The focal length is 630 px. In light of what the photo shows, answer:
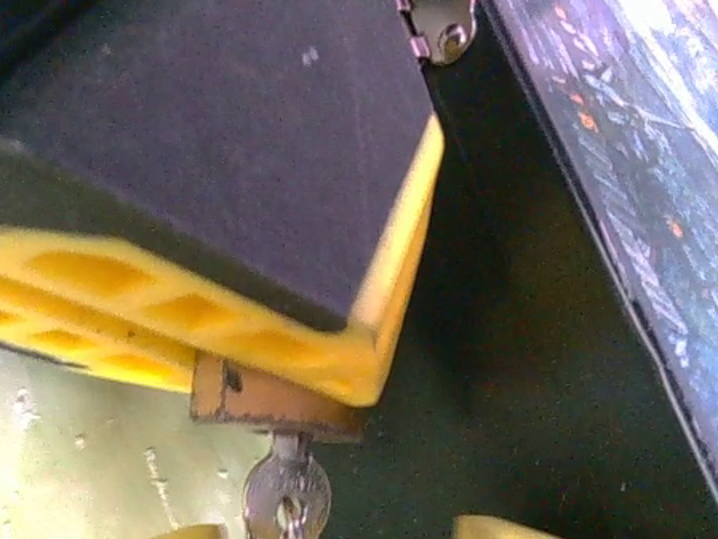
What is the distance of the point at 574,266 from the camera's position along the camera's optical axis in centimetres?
9.1

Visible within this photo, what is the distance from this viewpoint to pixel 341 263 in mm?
64

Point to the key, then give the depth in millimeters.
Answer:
[287, 495], 93 millimeters

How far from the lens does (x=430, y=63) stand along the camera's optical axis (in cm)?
10.9

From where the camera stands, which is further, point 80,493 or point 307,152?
point 80,493

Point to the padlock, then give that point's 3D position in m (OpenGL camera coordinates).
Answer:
(277, 399), at (-0.011, -0.018, -0.085)

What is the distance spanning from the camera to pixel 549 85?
10.3 centimetres

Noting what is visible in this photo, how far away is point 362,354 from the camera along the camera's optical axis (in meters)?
0.073

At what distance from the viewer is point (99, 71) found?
4.7 cm

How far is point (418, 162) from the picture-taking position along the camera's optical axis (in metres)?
0.077

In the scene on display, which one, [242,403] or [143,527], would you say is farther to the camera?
[143,527]

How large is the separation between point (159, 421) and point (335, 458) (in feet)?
0.121

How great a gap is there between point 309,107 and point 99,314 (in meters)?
0.036

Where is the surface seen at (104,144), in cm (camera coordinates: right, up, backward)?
(-1.9, 0.9, -4.6)

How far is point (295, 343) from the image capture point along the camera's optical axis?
0.234ft

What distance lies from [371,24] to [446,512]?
7.8 centimetres

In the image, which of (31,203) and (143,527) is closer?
(31,203)

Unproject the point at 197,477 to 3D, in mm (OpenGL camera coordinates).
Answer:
(-33, -43, -124)

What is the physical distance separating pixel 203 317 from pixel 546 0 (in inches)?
3.70
